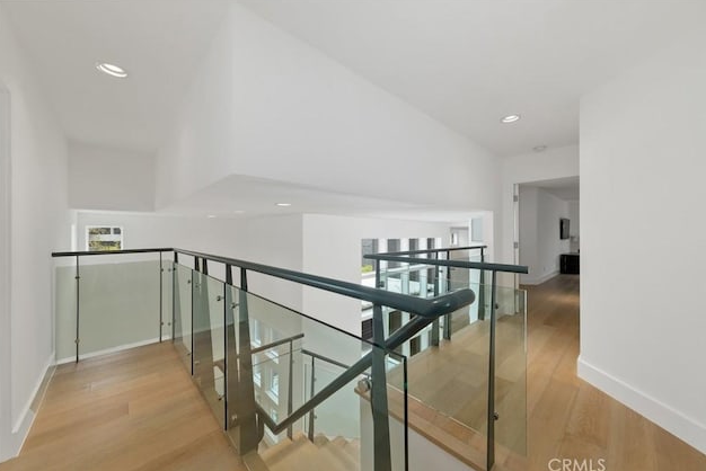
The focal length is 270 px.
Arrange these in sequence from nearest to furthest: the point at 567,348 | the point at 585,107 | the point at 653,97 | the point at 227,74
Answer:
the point at 227,74 → the point at 653,97 → the point at 585,107 → the point at 567,348

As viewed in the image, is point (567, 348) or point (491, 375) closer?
point (491, 375)

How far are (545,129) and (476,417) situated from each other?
322 centimetres

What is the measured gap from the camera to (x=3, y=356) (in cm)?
142

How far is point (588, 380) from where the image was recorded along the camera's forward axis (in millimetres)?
2268

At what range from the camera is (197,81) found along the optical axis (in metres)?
1.97

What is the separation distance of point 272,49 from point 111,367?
2942 mm

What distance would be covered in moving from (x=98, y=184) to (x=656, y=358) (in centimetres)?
622

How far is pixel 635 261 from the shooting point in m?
1.97

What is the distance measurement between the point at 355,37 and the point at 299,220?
2969 mm

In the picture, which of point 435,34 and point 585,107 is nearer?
point 435,34

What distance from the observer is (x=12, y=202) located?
1.49m

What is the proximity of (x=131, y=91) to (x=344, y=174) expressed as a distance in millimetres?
1975

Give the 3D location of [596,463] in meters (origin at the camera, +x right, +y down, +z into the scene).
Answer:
(1.38, 1.29, 1.51)

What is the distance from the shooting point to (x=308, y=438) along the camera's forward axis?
1204 mm

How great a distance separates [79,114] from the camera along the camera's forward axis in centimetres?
271

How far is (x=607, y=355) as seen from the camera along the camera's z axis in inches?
84.6

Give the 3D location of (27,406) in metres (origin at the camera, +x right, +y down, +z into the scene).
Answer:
(-2.06, 1.08, 1.71)

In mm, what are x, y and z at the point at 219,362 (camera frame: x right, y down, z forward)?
(-879, 836, 1769)

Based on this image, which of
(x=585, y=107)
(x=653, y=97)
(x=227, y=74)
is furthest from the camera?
(x=585, y=107)

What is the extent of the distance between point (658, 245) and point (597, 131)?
1057mm

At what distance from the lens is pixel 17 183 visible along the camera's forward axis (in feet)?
5.17

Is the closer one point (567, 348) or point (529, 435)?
point (529, 435)
